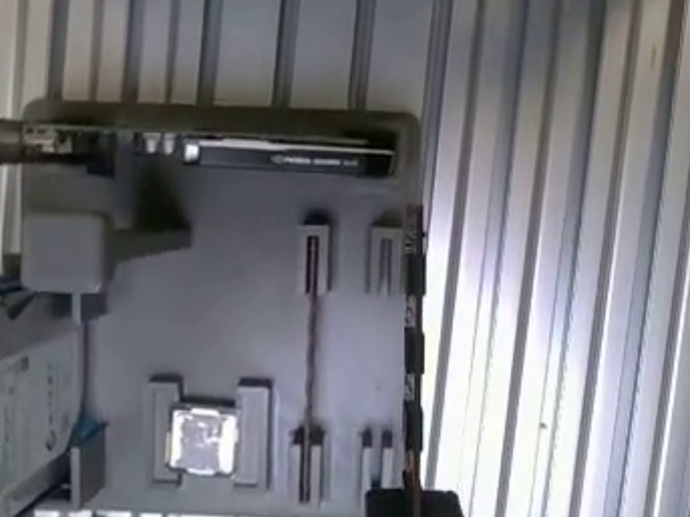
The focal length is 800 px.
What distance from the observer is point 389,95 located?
0.409 meters

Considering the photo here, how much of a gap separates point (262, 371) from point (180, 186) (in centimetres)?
10.5

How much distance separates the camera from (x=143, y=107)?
40.9 cm

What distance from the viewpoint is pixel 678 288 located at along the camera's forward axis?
1.359 feet

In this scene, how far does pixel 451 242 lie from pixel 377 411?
0.317 feet

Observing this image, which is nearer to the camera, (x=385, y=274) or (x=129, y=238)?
(x=129, y=238)

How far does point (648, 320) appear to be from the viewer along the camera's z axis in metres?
0.414

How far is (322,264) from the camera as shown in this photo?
0.393 m

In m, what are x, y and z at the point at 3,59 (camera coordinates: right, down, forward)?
(-0.177, -0.103, 0.414)

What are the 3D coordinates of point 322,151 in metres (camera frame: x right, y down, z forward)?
(-0.009, -0.044, 0.334)

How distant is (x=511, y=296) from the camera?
415 mm

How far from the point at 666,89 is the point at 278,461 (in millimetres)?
278

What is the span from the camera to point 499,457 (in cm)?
42.3

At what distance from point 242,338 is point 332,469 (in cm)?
8.4

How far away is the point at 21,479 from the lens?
35.1cm

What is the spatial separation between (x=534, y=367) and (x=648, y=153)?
0.125m

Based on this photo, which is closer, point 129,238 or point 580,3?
point 129,238

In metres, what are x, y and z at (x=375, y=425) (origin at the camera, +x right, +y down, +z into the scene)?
(0.016, 0.088, 0.417)

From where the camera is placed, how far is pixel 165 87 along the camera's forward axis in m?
0.413

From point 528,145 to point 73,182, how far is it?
235 millimetres
